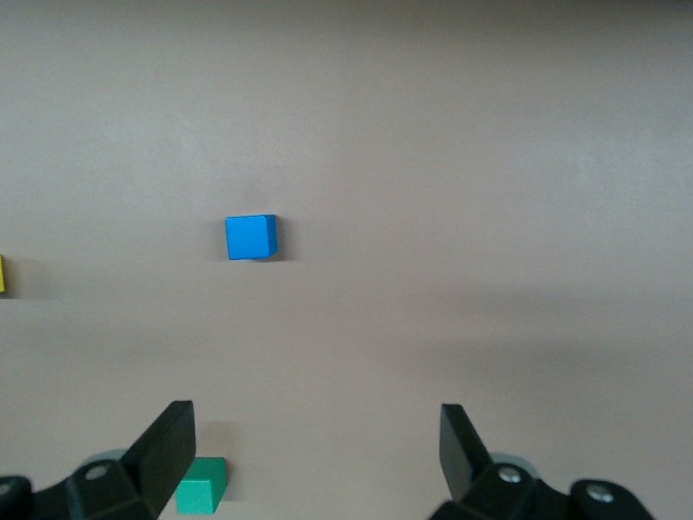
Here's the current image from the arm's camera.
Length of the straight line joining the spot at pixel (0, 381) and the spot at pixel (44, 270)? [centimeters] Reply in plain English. Going straight from the spot at pixel (0, 381) to the spot at pixel (44, 270) covers 17.4 cm.
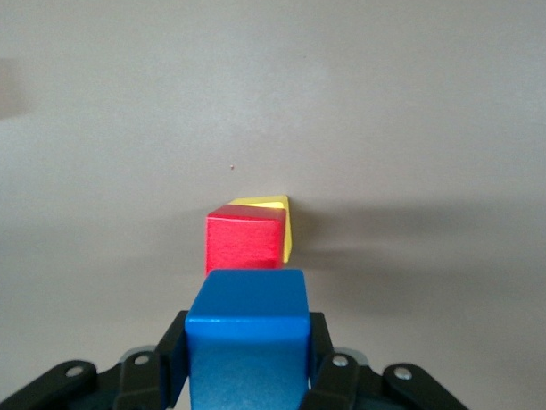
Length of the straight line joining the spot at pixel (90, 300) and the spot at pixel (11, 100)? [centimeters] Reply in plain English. Going straight from the spot at pixel (90, 300) to the spot at pixel (11, 100) covers 20.8 cm.
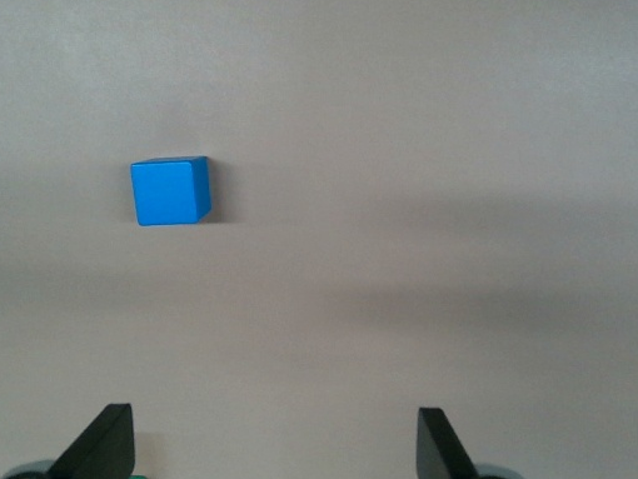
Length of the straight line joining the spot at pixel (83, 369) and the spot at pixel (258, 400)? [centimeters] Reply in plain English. Going straight from the spot at pixel (83, 369) to the spot at pixel (258, 400) covers 17.4 cm.
